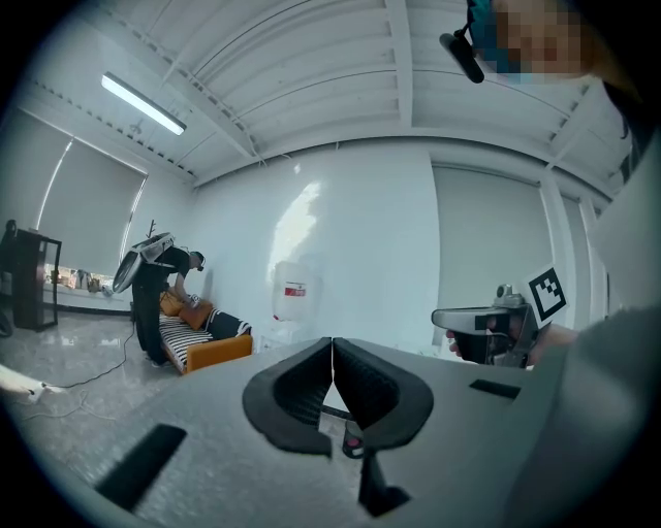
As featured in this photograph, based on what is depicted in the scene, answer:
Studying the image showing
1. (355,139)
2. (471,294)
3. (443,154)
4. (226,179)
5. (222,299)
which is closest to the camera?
(471,294)

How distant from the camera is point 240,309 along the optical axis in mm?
1594

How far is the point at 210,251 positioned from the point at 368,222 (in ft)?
7.291

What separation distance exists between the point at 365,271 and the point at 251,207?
162.1 centimetres

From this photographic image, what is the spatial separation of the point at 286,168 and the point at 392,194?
1.337m

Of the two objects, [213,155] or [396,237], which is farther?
[213,155]

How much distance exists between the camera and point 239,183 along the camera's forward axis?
79.49 inches

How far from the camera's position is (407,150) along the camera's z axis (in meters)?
1.282

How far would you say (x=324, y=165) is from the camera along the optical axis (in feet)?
5.093

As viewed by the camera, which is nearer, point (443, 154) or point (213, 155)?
point (443, 154)

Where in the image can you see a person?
(157,298)

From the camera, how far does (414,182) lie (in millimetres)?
1217

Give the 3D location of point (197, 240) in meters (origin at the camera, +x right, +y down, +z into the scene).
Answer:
(-2.257, -0.387, 2.142)

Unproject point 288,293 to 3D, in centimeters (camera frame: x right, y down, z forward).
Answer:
(-31.7, 22.4, 112.4)

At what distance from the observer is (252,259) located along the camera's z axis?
1.645 metres

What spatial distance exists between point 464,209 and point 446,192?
0.767 ft

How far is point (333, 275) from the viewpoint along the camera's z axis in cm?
132.4

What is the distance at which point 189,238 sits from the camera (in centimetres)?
226.8
